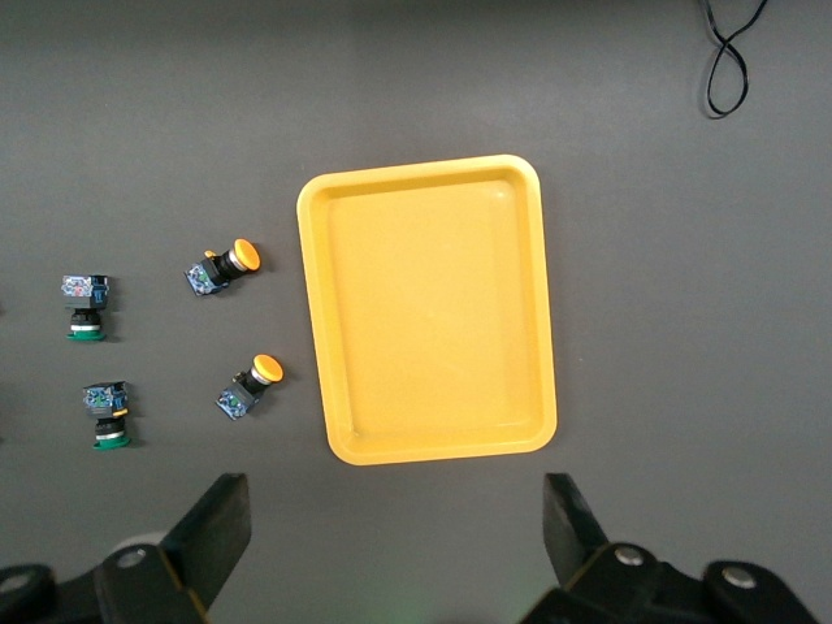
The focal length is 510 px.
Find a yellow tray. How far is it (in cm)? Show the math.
Position in the image: (429, 312)
Edge pixels: (415, 163), (442, 459)
Size in pixels = √((442 - 415)² + (459 - 163)²) = 297 px
Real size ≈ 33.3 cm
Depth = focal length × real size / size in pixels = 510 × 33.3 / 297 = 57.2 cm
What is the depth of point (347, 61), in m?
0.557
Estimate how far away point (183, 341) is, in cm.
61.3
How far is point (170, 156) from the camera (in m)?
0.583
